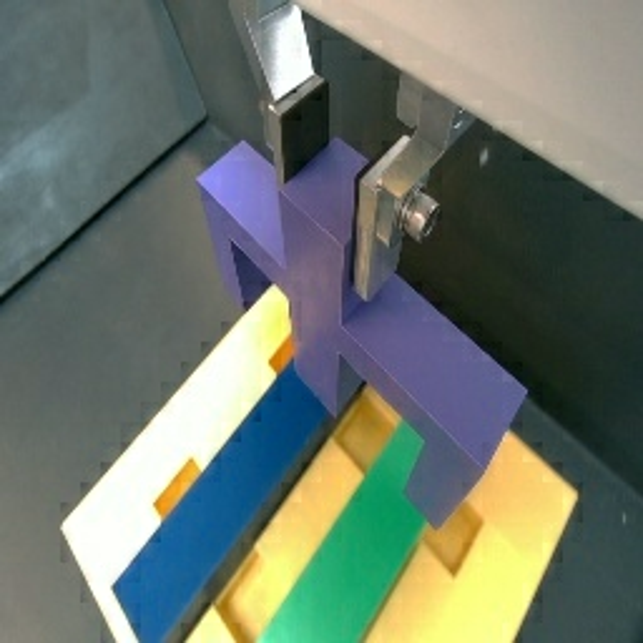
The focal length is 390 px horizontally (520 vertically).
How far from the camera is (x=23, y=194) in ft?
1.304

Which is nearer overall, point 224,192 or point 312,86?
point 312,86

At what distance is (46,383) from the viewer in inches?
13.91

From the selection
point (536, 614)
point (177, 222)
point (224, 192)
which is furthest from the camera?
point (177, 222)

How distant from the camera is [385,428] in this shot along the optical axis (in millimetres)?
268

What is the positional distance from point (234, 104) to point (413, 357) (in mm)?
351

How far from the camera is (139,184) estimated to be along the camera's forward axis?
448 mm

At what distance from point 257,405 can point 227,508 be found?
1.90 inches

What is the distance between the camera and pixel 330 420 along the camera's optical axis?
9.91 inches

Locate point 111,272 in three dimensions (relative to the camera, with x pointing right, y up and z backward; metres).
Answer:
(-0.208, 0.037, -0.400)

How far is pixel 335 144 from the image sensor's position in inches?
5.98

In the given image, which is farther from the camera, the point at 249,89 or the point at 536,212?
the point at 249,89

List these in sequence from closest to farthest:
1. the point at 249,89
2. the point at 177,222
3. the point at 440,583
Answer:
the point at 440,583, the point at 249,89, the point at 177,222

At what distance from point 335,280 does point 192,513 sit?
0.144m

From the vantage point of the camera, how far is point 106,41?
16.99 inches

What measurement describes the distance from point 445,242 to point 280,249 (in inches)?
6.78

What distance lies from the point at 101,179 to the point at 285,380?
1.039 ft

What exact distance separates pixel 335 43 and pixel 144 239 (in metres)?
0.250

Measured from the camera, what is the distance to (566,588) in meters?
0.263

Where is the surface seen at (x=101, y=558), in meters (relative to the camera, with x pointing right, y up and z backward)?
(-0.131, -0.110, -0.239)

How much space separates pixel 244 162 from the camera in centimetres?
20.2

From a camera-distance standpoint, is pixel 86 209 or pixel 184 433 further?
pixel 86 209

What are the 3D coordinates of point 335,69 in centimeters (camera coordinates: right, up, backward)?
(1.6, 14.3, -29.5)
